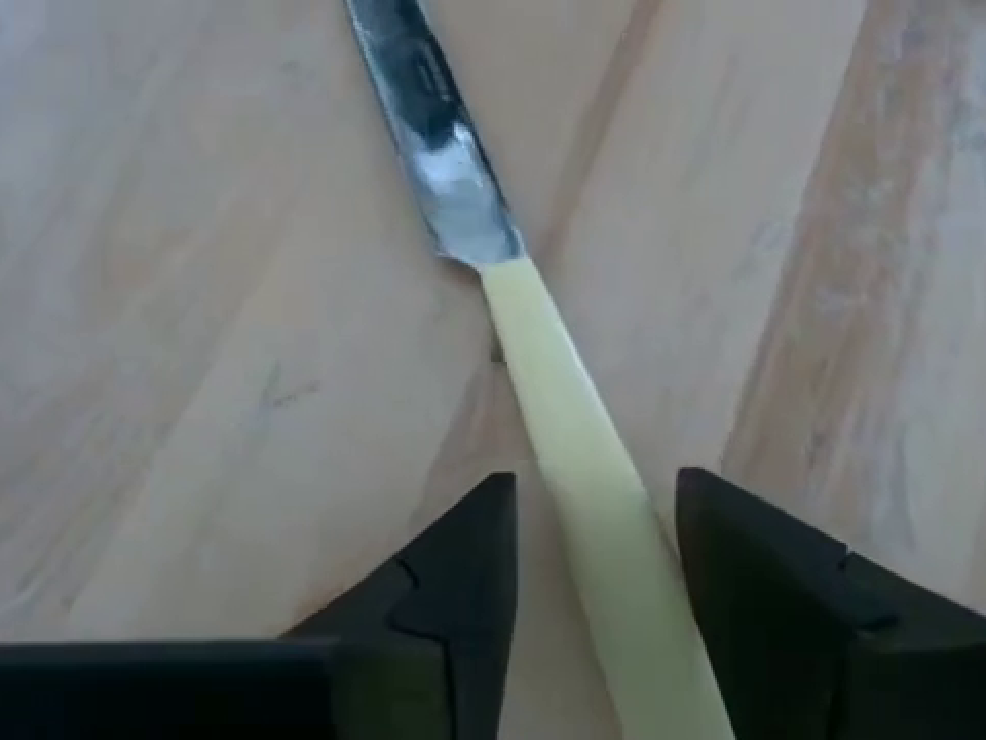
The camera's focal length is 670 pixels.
the knife at (x=555, y=412) in-plane gripper correction - left: 5 mm, up: 9 mm
the knife at (x=555, y=412) approach-axis distance ahead of gripper - 13 mm
